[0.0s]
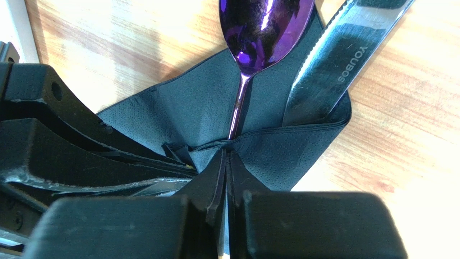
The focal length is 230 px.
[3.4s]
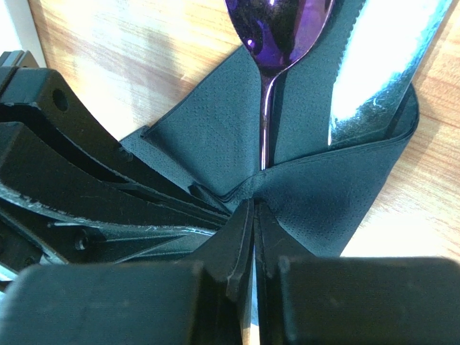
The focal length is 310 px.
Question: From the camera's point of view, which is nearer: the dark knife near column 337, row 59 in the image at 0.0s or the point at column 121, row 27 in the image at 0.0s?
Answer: dark knife near column 337, row 59 in the image at 0.0s

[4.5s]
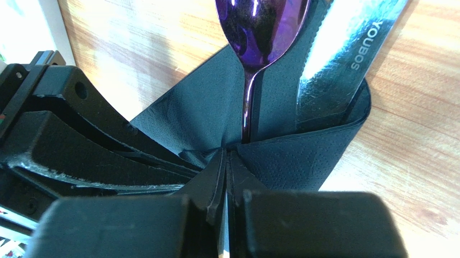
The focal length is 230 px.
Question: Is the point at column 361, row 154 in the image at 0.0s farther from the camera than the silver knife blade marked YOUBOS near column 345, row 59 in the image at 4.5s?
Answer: Yes

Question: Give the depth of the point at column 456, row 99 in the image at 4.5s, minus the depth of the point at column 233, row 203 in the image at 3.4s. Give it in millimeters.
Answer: -87

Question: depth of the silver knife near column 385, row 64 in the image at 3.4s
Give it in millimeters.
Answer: 87

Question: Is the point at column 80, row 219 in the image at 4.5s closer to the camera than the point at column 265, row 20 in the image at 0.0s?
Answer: Yes

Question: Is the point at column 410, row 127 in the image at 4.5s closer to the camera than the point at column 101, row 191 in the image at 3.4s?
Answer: Yes

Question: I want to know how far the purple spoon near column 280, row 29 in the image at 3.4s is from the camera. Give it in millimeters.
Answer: 97

